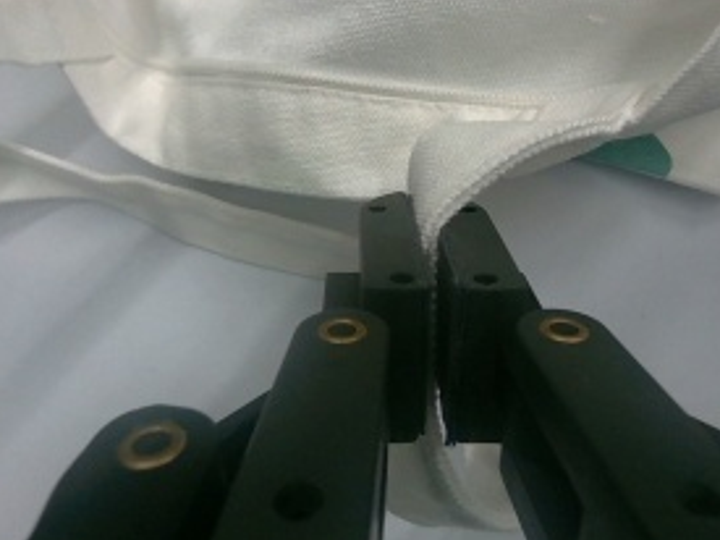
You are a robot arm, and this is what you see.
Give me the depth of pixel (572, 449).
6.1 cm.
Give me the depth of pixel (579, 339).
7.4 cm.
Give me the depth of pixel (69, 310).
18.3 cm.
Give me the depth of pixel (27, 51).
17.8 cm.
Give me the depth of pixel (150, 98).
17.8 cm.
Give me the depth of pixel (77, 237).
19.7 cm.
